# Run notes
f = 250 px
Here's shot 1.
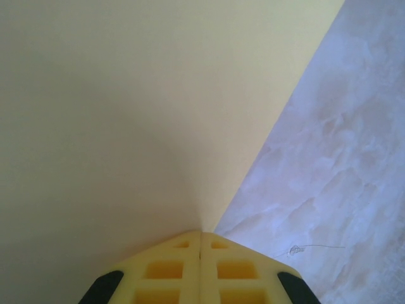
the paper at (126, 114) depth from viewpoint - 7 cm.
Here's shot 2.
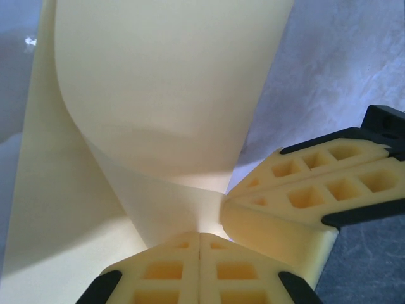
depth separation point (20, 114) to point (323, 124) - 13 cm.
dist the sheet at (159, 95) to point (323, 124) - 15 cm.
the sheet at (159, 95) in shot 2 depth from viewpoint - 9 cm.
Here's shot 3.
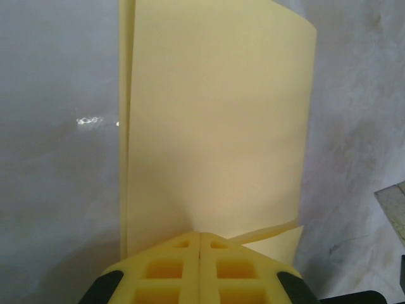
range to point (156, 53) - 8 cm.
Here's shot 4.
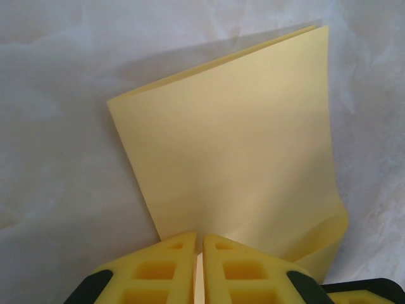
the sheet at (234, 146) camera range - 9 cm.
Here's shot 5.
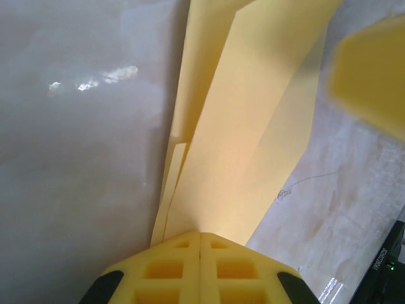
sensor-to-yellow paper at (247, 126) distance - 10 cm.
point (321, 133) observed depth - 15 cm.
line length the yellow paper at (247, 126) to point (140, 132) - 5 cm.
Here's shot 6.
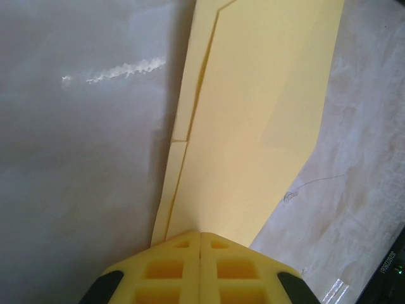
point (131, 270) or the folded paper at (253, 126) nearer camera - Point (131, 270).
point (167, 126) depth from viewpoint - 8 cm.
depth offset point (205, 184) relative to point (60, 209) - 3 cm.
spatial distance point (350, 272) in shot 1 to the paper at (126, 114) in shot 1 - 21 cm.
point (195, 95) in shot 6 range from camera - 8 cm.
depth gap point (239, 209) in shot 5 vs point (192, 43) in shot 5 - 3 cm.
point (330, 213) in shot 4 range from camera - 14 cm.
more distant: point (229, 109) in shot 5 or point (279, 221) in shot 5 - Point (279, 221) in shot 5.
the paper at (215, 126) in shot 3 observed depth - 10 cm.
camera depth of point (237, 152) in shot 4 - 9 cm.
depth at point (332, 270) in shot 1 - 17 cm.
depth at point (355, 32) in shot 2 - 17 cm.
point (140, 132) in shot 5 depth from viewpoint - 7 cm.
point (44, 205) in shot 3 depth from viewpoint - 7 cm.
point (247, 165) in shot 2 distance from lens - 14 cm.
